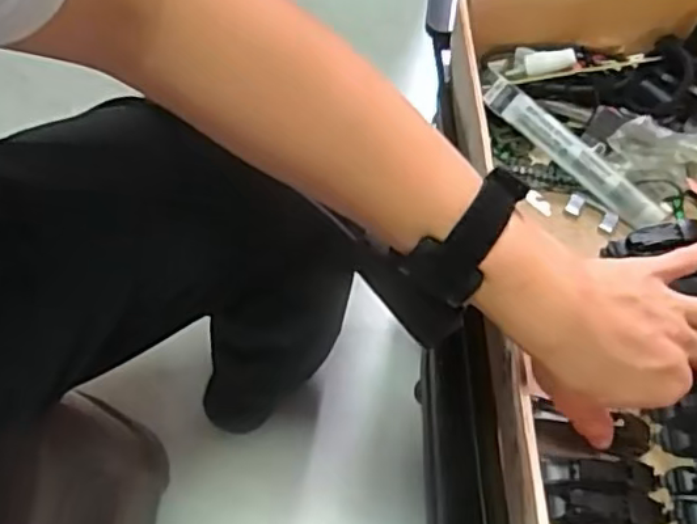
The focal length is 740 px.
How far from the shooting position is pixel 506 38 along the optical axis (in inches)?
24.18

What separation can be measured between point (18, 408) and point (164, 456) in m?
0.496

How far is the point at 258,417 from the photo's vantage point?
0.865 meters

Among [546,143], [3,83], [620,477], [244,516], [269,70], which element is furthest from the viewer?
[3,83]

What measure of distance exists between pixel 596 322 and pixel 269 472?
2.076ft

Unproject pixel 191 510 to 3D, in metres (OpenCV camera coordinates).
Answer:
(-0.186, 0.296, 0.882)

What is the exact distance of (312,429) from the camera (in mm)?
935

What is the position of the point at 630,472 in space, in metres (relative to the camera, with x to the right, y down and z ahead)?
(0.174, 0.129, 0.456)

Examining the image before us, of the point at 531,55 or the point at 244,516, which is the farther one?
the point at 244,516

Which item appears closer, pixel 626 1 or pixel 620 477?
pixel 620 477

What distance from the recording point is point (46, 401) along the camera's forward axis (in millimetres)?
461

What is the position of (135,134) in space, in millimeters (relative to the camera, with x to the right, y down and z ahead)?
(-134, -81, 468)

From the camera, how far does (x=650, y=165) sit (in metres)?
0.577

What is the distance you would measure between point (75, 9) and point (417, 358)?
723 mm

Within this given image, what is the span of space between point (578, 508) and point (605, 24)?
383 mm

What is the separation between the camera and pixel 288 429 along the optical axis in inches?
36.97

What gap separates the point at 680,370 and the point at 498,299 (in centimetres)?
12.0

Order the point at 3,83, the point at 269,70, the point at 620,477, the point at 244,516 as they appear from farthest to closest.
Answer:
the point at 3,83
the point at 244,516
the point at 620,477
the point at 269,70

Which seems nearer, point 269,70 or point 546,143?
point 269,70

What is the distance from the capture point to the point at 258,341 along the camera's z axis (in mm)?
672

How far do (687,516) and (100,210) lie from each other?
0.412 metres

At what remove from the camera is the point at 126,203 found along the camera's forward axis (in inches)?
18.27

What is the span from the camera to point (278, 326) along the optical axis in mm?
630
